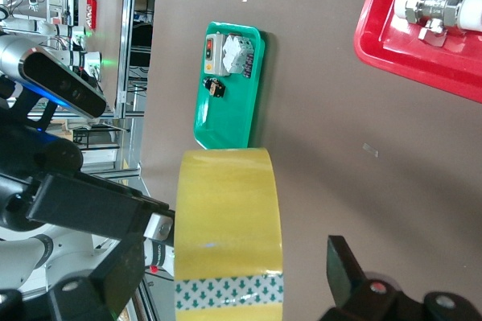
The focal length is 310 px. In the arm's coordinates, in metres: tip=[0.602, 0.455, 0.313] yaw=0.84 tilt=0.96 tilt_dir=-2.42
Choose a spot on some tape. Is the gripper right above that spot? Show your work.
Tape: at (229, 225)
Spot straight below the gripper: (239, 242)
Offset right in the picture ≈ 0.001 m
Offset up in the picture ≈ 0.010 m
Picture right, in the arm's axes = (cos(yaw), sin(yaw)) = (cos(0.84), sin(0.84)) = (0.667, 0.745)
Picture up, in the arm's axes = (-sin(yaw), cos(yaw)) = (-0.745, 0.667)
Move = offset right × picture right + offset up × picture up = 0.001 × (0.667, 0.745) + 0.010 × (-0.745, 0.667) = (-0.007, 0.007) m
Target = tip + move = (0.602, 0.455) + (-0.007, 0.007) = (0.595, 0.462) m
Length of the move = √((-0.007)² + 0.007²) = 0.010 m
Lined up (within 0.02 m)? 0.010 < 0.02, so yes
